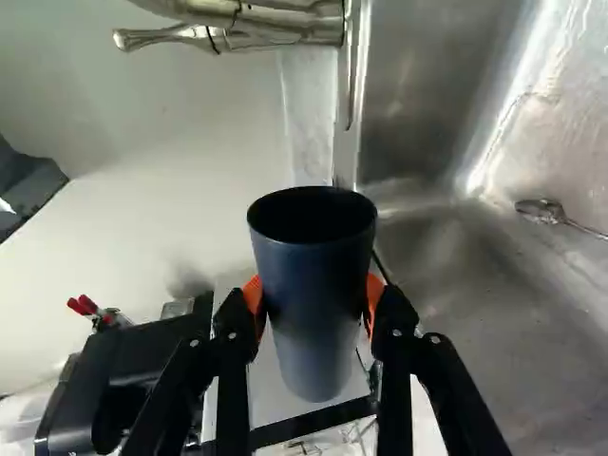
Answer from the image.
[INFO] the surface at (x=465, y=68) range from camera (inches): 11.3
[INFO] real distance the spoon located at (x=541, y=210) to the surface at (x=149, y=205) (inches): 27.6
[INFO] range the surface at (x=542, y=92) to the surface at (x=499, y=332) (inches): 11.6
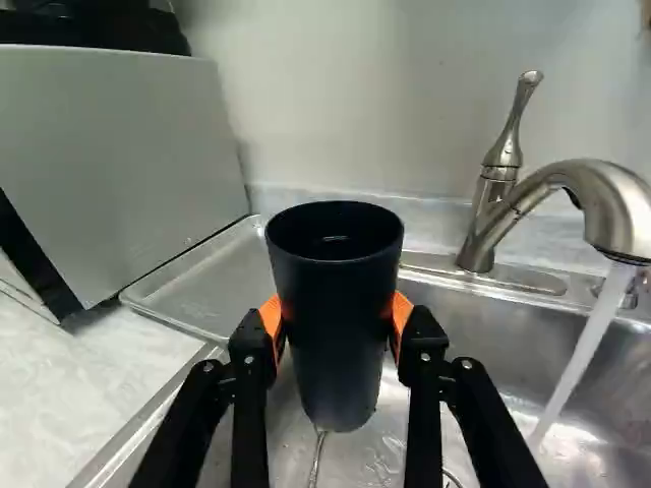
[INFO] the sink located at (x=499, y=330) range from camera (inches): 15.0
[INFO] real distance the surface at (x=564, y=291) to the surface at (x=506, y=179) (inches): 7.8
[INFO] range the surface at (x=370, y=467) to the sink located at (x=499, y=330) (inches): 11.3
